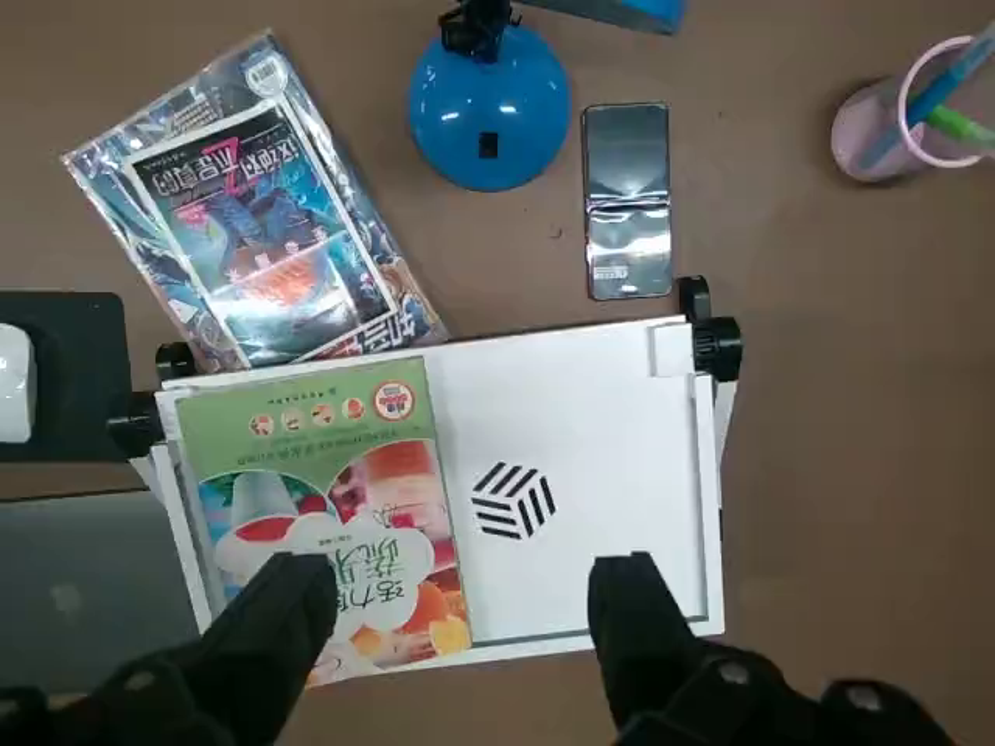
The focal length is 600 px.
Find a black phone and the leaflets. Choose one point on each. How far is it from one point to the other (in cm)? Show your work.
Black phone: pixel (628, 198), depth ≈ 53.3 cm
Leaflets: pixel (263, 216), depth ≈ 51.4 cm
Gap across the image ≈ 31.8 cm
Depth gap = 53.3 - 51.4 = 1.9 cm
Straight-line distance = √(gap across the image² + depth gap²) = √(31.8² + 1.9²) = 31.9 cm
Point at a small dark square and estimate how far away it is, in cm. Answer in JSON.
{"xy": [487, 145], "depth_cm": 49.6}
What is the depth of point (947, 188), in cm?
53.9
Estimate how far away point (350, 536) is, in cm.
44.7
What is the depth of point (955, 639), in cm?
62.5
